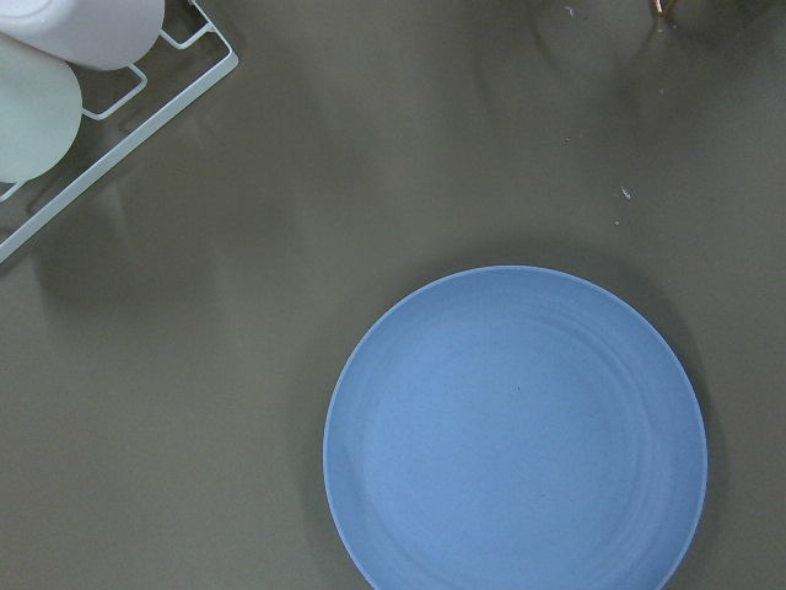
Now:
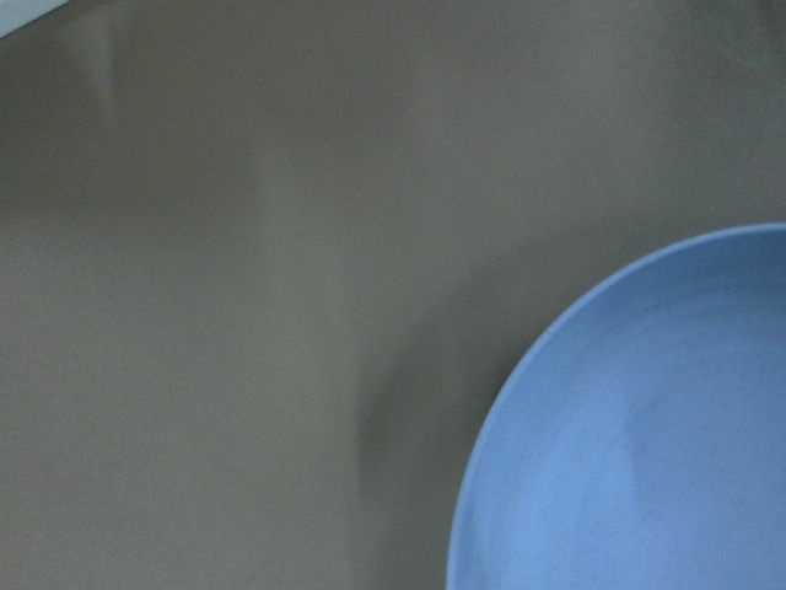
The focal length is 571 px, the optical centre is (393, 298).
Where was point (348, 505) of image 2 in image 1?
[283, 440]
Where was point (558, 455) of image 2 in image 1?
[386, 401]
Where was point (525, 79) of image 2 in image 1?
[353, 193]
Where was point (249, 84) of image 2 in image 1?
[201, 219]
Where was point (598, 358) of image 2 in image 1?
[401, 348]
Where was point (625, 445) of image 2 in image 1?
[422, 392]
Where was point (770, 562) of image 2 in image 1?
[503, 443]
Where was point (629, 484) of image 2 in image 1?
[425, 412]
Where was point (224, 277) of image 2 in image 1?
[203, 330]
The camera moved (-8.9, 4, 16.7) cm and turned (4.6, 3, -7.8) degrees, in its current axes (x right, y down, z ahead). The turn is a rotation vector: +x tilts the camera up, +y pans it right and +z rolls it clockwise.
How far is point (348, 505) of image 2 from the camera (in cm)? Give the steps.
In image 1: (283, 440)
Lens distortion: small
Without the rotation = (283, 440) rotated by (-4.6, -3, 7.8) degrees = (227, 473)
Parallax in x = 227 - 348 = -121 px
Pixels from centre = 227 - 393 = -166 px
Depth = (focal length × move right - pixels from centre × move ahead) / parallax = (571 × (-8.9) - (-166) × 16.7) / (-121) = (-5081.9 - (-2772.2)) / (-121) = -2309.7 / (-121) = 19.1 cm
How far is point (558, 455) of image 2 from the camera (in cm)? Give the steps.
In image 1: (386, 401)
Lens distortion: small
Without the rotation = (386, 401) rotated by (-4.6, -3, 7.8) degrees = (338, 445)
Parallax in x = 338 - 558 = -220 px
Pixels from centre = 338 - 393 = -55 px
Depth = (focal length × move right - pixels from centre × move ahead) / parallax = (571 × (-8.9) - (-55) × 16.7) / (-220) = (-5081.9 - (-918.5)) / (-220) = -4163.4 / (-220) = 18.9 cm
